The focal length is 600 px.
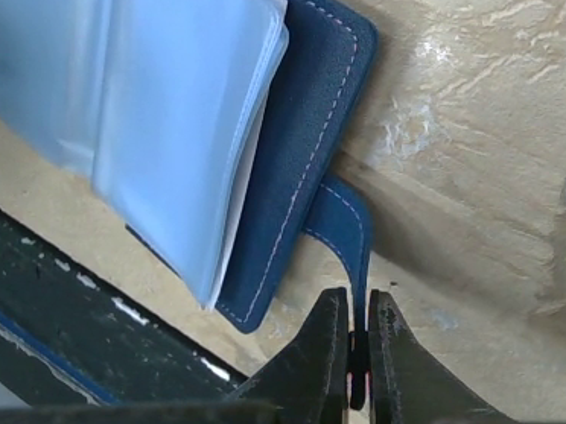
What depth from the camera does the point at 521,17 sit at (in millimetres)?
117

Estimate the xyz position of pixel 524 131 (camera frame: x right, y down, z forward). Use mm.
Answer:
(53, -18, 126)

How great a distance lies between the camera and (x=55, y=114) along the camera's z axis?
20.3 cm

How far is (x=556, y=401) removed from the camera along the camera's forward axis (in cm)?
14.9

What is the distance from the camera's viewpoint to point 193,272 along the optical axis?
178mm

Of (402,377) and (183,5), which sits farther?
(183,5)

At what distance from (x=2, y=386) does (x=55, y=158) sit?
0.570 ft

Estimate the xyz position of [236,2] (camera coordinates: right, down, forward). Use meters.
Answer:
(-0.010, -0.046, 0.136)

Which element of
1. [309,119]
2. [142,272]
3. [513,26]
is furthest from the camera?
[142,272]

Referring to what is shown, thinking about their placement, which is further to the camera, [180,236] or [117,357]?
[117,357]

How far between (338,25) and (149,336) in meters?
0.153

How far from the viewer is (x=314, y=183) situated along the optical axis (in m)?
0.151

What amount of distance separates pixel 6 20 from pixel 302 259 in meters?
0.117

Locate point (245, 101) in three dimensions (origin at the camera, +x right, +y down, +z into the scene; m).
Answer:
(-0.008, -0.026, 0.142)

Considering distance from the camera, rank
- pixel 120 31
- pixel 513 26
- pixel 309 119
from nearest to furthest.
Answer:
pixel 513 26 < pixel 309 119 < pixel 120 31

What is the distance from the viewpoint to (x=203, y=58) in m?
0.149

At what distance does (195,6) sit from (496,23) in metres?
0.069

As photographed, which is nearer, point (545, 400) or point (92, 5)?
point (545, 400)

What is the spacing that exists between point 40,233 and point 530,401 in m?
0.201

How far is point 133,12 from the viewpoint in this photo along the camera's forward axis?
162 millimetres

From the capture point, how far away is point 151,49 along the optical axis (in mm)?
161

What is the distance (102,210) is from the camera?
22.8 cm

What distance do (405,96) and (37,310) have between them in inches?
8.34
